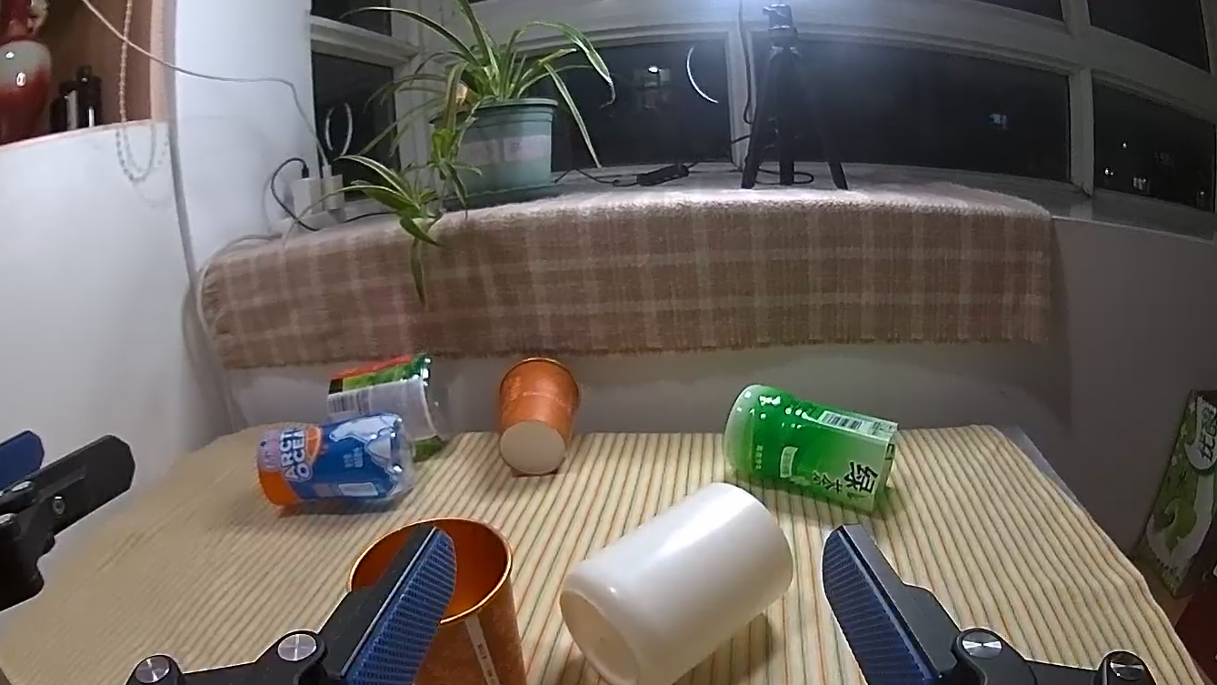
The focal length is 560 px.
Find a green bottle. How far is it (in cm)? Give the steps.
Pixel: (809, 459)
Endpoints: (797, 491), (820, 403)
Span in pixels = √((820 - 797)² + (491 - 403)²) = 91 px
True span ≈ 6.2 cm
Depth = focal length × true span / span in pixels = 560 × 6.2 / 91 = 38.2 cm
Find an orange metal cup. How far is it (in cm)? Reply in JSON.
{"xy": [467, 632], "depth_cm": 19.1}
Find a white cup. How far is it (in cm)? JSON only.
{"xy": [676, 585], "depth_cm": 22.5}
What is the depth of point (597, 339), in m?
0.497
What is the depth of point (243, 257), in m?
0.506
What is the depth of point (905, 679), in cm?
7.3
